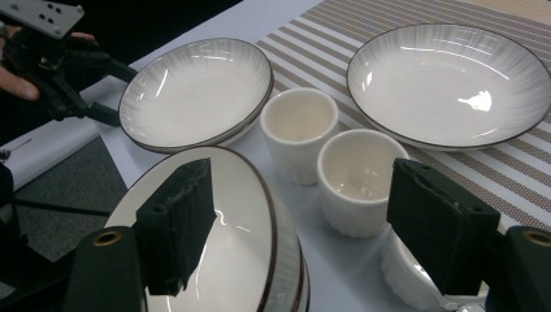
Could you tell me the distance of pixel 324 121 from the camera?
25.0cm

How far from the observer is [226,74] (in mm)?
368

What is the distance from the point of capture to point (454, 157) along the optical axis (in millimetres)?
259

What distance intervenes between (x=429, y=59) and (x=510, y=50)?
7.3 centimetres

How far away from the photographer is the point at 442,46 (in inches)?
12.88

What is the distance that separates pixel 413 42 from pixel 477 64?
0.237ft

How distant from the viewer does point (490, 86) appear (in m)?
0.292

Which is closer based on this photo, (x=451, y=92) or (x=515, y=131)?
(x=515, y=131)

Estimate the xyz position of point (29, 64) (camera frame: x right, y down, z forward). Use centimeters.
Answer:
(-26.6, -9.9, 30.4)

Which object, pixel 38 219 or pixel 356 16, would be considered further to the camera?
pixel 38 219

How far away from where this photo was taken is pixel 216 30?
1.522ft

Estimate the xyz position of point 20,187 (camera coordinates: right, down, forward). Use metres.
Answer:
(-1.146, 0.143, 1.260)

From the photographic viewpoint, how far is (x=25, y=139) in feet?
4.395

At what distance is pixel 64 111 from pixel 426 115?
1.298 ft

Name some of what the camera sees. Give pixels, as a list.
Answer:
- dark-rimmed white bowl (222, 260)

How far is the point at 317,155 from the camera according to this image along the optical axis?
22.4 centimetres

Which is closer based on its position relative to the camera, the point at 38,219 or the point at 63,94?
the point at 63,94

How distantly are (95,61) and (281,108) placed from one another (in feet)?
0.927
